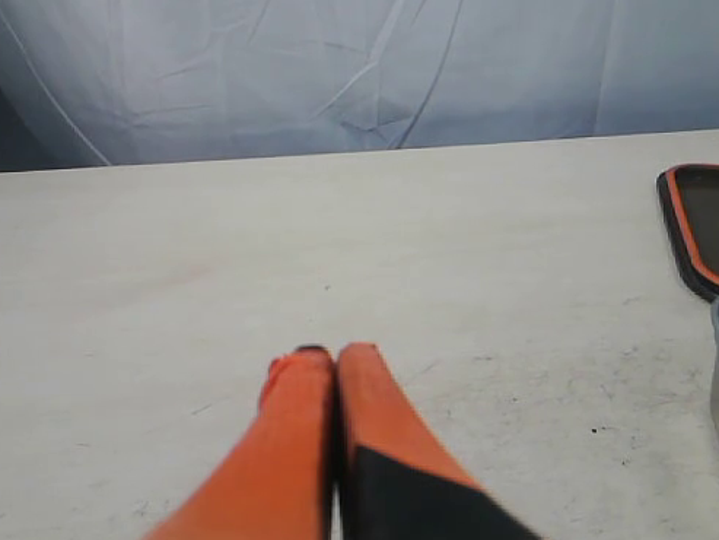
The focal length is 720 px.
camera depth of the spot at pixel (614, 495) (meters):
0.355
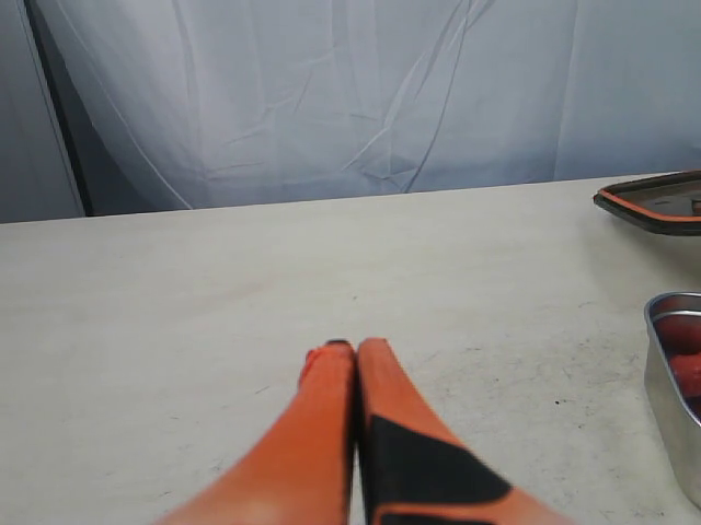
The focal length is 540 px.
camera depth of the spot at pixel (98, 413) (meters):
0.377
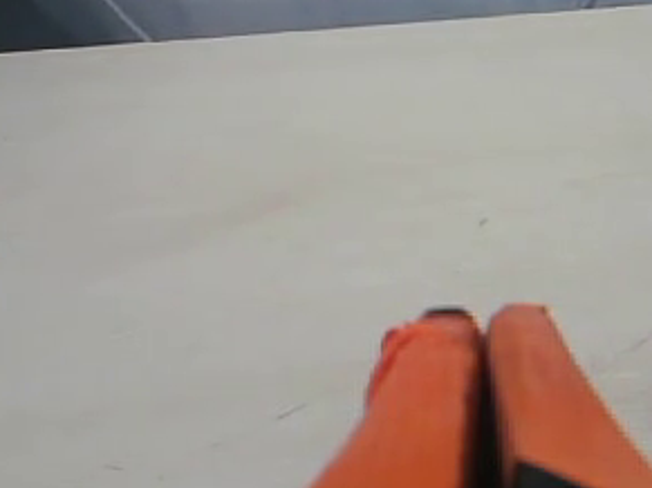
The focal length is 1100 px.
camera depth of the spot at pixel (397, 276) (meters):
0.463
